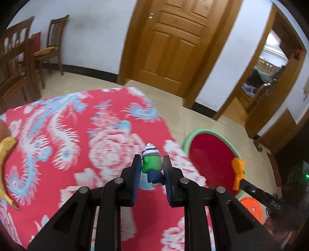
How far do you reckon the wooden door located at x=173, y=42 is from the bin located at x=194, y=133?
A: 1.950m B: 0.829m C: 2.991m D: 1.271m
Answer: D
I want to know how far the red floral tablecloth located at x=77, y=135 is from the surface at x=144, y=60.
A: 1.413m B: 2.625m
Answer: A
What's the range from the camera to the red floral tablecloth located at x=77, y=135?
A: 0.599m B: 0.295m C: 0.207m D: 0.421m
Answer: C
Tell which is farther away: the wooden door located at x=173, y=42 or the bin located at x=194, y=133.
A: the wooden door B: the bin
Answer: A
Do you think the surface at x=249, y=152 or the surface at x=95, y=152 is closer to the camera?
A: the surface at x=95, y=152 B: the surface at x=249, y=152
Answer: A
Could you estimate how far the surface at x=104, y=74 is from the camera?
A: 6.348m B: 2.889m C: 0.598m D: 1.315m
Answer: D
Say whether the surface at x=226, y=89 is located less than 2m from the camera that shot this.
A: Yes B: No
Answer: A
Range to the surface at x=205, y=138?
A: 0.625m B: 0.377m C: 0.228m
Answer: B
